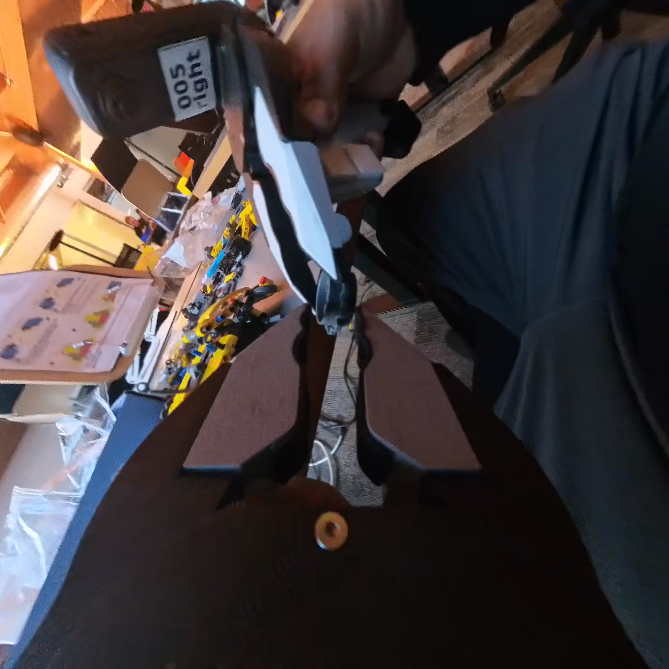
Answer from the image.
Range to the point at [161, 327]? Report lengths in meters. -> 0.795 m
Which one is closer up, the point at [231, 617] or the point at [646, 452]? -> the point at [231, 617]
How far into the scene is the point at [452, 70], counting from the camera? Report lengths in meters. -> 1.326 m
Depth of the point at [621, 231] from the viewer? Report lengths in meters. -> 0.155 m
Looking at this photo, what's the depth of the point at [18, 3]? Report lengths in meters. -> 3.377 m
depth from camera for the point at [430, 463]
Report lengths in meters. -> 0.065 m
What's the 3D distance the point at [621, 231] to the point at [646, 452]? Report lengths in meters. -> 0.115 m
